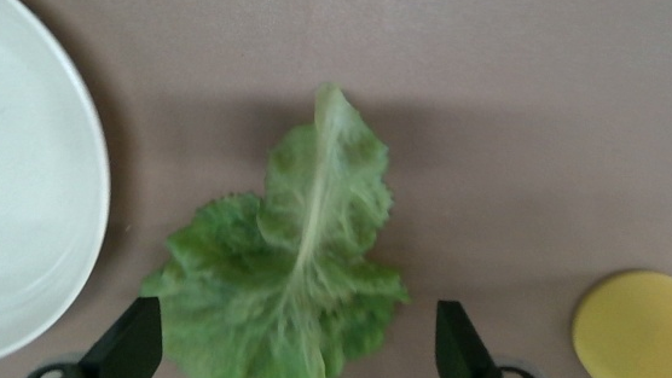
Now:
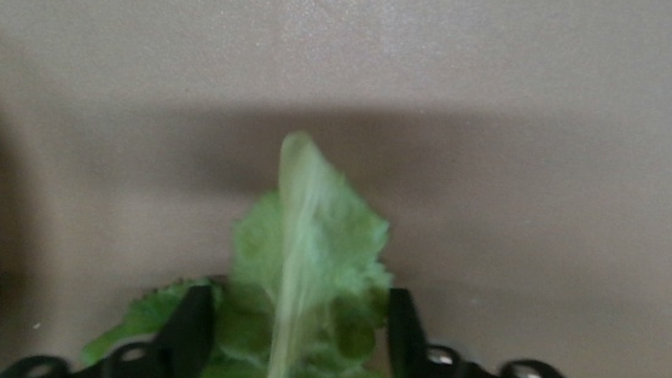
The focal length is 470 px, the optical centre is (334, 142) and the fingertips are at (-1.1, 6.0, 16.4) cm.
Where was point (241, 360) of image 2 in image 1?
[278, 245]
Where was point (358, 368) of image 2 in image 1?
[361, 258]
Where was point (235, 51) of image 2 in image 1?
[278, 27]
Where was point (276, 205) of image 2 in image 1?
[306, 133]
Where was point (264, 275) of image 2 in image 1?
[295, 184]
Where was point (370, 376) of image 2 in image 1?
[370, 263]
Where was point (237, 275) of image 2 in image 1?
[272, 188]
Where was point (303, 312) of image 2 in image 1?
[327, 206]
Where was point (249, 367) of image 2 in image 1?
[284, 252]
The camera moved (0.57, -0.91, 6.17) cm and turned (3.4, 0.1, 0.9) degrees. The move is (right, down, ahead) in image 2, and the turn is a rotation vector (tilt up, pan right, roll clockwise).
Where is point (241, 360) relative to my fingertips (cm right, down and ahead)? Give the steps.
In image 1: (278, 245)
Lens distortion: small
With the camera's turn undone = (278, 245) rotated by (-3.4, -0.1, -0.9) degrees = (278, 276)
Disparity in y = 276 - 360 = -84 px
Pixels from centre = 276 - 142 = 134 px
Depth = (focal length * move down - pixels from centre * move ahead) / disparity = (470 * (-0.91) - 134 * 6.17) / (-84) = (-427.7 - 826.78) / (-84) = -1254.48 / (-84) = 14.9 cm
Right of the camera = (x - centre x) * depth / focal length = (241 - 334) * 14.9 / 470 = -2.9 cm
Down from the camera = (y - centre y) * depth / focal length = (360 - 142) * 14.9 / 470 = 6.9 cm
From the fingertips = (right, down, depth) - fingertips = (-2.9, 6.9, 14.9) - (-1.1, 6.0, 16.4) = (-1.8, 0.9, -1.5) cm
If I closed now, would that point be between the fingertips? yes
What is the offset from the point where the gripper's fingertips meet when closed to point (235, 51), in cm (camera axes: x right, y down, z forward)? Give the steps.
In image 1: (278, 27)
Lens distortion: small
With the camera's turn undone = (278, 27) rotated by (-3.4, -0.1, -0.9) degrees = (276, 57)
Disparity in x = 276 - 235 = 41 px
Pixels from centre = 276 - 334 = -58 px
Depth = (focal length * move right - pixels from centre * move ahead) / disparity = (470 * 0.57 - (-58) * 6.17) / 41 = (267.9 - (-357.86)) / 41 = 625.76 / 41 = 15.3 cm
Right of the camera = (x - centre x) * depth / focal length = (235 - 334) * 15.3 / 470 = -3.2 cm
Down from the camera = (y - centre y) * depth / focal length = (51 - 142) * 15.3 / 470 = -3.0 cm
From the fingertips = (right, down, depth) - fingertips = (-3.2, -3.0, 15.3) - (-1.1, 6.0, 16.4) = (-2.1, -9.0, -1.1) cm
If I closed now, would that point be between the fingertips? no
